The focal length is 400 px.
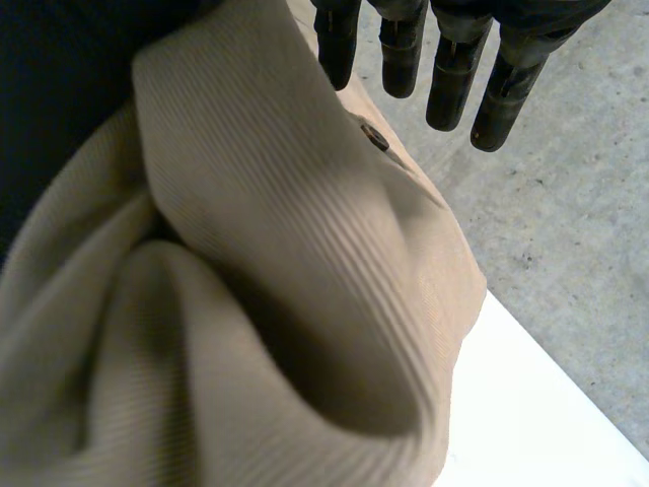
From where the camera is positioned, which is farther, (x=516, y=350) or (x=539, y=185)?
(x=539, y=185)

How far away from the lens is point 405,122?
697mm

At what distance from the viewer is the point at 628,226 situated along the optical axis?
1.809 feet

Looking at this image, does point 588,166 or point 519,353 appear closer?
point 519,353

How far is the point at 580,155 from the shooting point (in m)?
0.577

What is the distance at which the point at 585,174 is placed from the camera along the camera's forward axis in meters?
0.575

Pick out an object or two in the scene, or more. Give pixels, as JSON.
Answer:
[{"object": "beige cloth", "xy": [285, 305]}]

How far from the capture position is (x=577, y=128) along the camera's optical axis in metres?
0.579

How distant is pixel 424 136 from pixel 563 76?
0.216m

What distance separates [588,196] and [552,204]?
0.155ft

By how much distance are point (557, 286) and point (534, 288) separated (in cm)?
3.0

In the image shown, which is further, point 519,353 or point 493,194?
point 493,194

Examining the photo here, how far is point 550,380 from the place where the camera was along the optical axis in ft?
1.446

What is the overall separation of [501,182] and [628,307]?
0.247 m

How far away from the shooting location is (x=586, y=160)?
574 millimetres

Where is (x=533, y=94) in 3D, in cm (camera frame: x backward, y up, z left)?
(-60.6, 22.2, -32.5)

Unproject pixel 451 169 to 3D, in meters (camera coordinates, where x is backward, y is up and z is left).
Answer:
(-0.662, 0.117, -0.217)

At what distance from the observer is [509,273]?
621 mm
